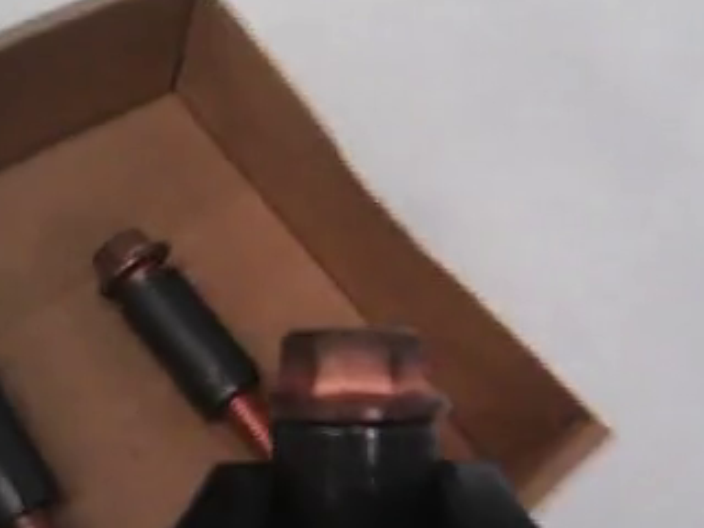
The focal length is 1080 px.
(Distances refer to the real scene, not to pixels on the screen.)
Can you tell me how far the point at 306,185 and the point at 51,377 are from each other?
8.5 centimetres

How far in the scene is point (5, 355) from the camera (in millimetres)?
272

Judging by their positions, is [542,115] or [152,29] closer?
[152,29]

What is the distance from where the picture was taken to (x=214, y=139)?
323 mm

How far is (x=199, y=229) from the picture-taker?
0.993 feet

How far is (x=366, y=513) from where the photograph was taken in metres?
0.102

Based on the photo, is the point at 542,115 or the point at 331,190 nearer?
the point at 331,190

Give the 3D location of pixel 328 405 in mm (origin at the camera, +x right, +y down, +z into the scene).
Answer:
(-2, 14, 104)

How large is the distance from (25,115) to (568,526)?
185mm

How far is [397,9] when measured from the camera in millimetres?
379

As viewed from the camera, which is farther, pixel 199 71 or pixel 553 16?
pixel 553 16

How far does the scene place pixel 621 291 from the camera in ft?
1.152

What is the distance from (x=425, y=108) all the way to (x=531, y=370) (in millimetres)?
123

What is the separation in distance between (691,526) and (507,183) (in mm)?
120

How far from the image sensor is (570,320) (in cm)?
33.8

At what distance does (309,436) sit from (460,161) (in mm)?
259

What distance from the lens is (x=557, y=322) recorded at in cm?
33.6

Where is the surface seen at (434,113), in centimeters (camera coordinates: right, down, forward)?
(2.7, -5.0, 36.1)

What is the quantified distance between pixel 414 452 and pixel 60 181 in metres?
0.212

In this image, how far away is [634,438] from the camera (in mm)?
326

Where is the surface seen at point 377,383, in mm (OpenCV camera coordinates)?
(2, 12, 105)
